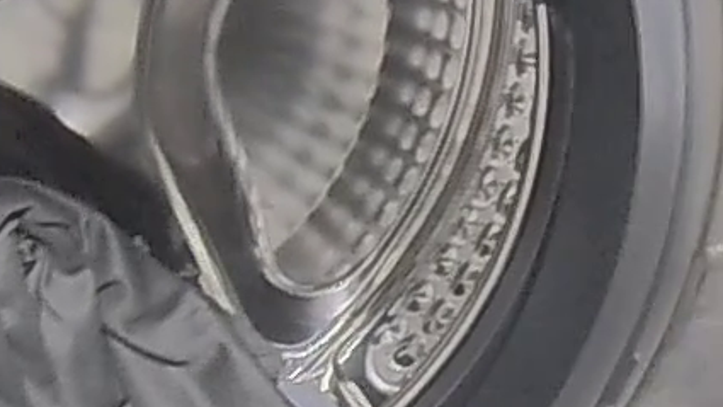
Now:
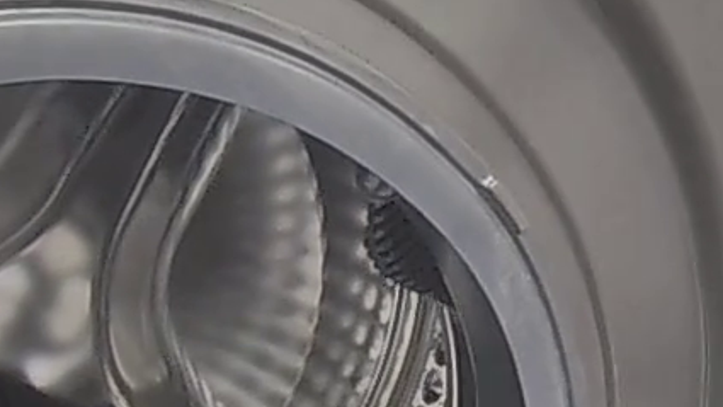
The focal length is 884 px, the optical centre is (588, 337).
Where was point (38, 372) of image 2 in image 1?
[73, 115]
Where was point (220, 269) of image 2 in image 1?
[275, 26]
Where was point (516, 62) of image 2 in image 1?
out of view
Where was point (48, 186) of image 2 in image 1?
out of view
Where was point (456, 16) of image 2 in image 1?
out of view
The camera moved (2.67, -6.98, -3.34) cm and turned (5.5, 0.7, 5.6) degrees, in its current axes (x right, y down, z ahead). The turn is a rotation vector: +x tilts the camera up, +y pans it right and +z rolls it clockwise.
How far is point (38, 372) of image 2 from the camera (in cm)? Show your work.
Match in image 1: (73, 115)
Lens distortion: too large to triangulate
Depth ≈ 44.5 cm
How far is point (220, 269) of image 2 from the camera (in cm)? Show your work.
Match in image 1: (275, 26)
Lens distortion: too large to triangulate
Depth ≈ 50.6 cm
